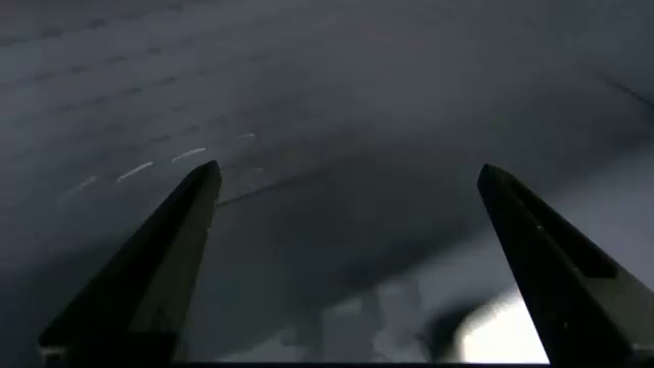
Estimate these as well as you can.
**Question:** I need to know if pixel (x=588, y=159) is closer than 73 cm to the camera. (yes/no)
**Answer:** yes

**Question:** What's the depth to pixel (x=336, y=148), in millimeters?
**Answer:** about 386 mm

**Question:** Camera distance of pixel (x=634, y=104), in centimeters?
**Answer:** about 45.6 cm

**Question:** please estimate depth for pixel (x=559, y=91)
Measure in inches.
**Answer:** about 18.3 in

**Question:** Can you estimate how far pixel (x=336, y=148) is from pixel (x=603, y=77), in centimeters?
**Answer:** about 41.7 cm

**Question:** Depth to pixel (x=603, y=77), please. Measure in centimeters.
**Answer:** about 48.1 cm

